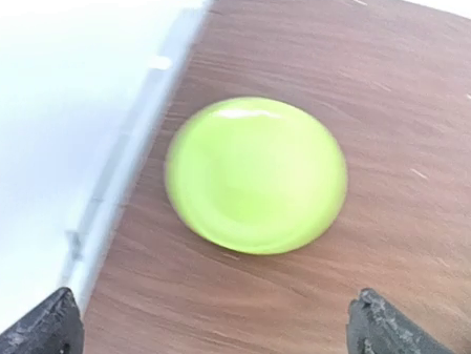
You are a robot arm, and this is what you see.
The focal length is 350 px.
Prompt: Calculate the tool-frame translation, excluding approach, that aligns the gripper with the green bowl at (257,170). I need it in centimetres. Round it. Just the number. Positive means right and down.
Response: [4, 8]

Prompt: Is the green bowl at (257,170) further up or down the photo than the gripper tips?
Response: up

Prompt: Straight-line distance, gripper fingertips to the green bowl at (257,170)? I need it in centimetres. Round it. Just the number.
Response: 23

